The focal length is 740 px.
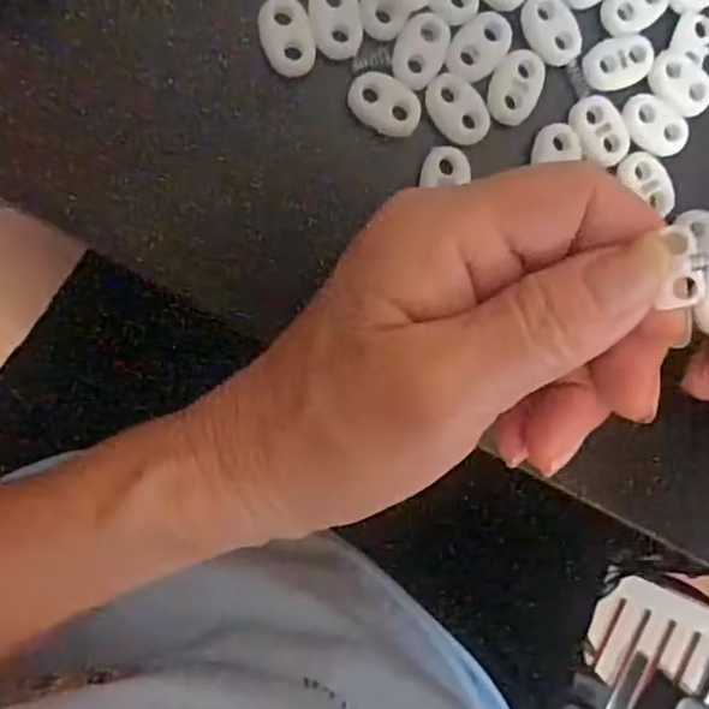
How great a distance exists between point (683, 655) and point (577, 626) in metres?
0.352

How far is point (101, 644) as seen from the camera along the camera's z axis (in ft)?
0.749

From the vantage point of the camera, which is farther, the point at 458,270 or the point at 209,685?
the point at 209,685

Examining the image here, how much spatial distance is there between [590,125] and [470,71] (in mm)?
41

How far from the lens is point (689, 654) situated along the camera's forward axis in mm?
746

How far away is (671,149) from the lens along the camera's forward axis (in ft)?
0.772

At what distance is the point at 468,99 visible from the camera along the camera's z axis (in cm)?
22.4

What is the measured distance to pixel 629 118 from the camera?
9.17 inches

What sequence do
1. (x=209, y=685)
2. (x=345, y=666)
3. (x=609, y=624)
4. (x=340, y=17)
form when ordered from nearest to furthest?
1. (x=340, y=17)
2. (x=209, y=685)
3. (x=345, y=666)
4. (x=609, y=624)

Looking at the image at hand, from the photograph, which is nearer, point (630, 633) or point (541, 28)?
point (541, 28)

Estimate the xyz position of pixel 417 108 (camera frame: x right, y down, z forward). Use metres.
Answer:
(0.019, -0.074, 0.223)

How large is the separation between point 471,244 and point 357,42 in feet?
0.307

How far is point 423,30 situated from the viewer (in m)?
0.220

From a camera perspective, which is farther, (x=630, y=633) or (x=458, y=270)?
(x=630, y=633)

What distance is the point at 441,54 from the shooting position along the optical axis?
22.2 cm

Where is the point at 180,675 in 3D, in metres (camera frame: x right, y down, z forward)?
(-0.056, 0.104, 0.239)

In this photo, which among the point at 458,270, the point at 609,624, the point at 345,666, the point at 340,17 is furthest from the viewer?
the point at 609,624

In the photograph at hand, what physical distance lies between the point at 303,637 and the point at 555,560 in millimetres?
252

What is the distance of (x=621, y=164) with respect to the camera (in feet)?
0.768

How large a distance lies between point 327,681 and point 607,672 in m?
0.541

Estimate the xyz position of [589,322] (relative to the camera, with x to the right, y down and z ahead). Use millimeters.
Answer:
(51, -7, 160)

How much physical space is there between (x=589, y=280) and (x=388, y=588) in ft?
0.757

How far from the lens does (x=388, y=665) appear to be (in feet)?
0.993
